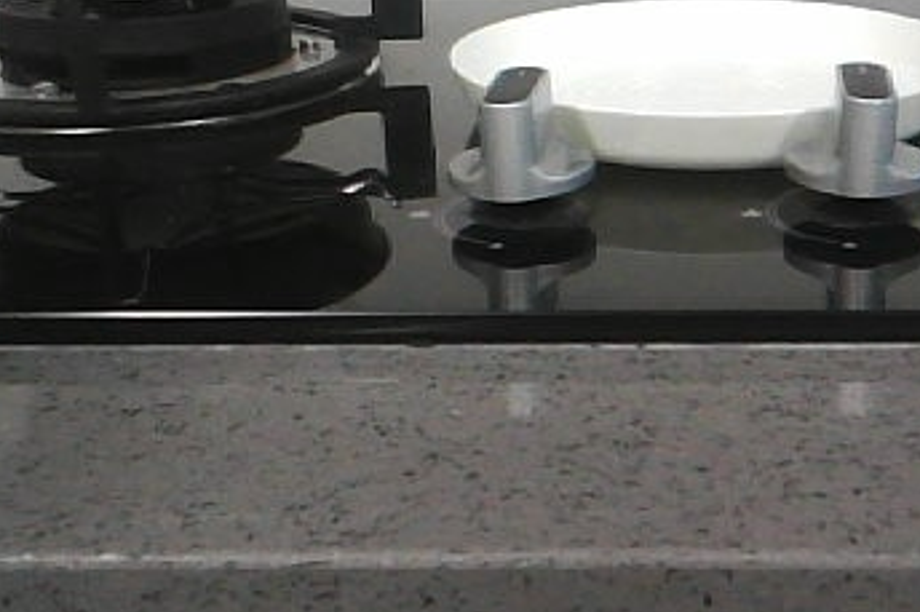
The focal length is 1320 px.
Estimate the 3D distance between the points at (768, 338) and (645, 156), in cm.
10.7
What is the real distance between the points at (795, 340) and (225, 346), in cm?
13.5
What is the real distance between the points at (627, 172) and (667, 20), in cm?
16.6
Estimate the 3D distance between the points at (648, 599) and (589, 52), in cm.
34.4
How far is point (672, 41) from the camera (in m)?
0.550
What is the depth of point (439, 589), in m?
0.234
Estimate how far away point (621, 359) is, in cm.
30.9
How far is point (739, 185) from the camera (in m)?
0.400
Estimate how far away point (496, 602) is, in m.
0.236
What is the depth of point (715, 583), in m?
0.233
